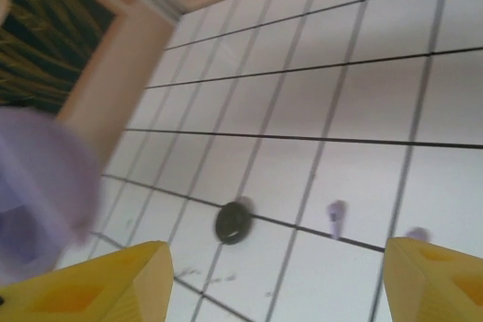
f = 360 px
Distance of the dark round disc at (234, 222) from the gripper fingertips (centimetres)? Tell me briefly. Answer: It's 33 centimeters.
Does the end effector need a leftward or rightward shift to align with the lilac charging case at (30, 186)? Tell me briefly. Answer: Easy: left.
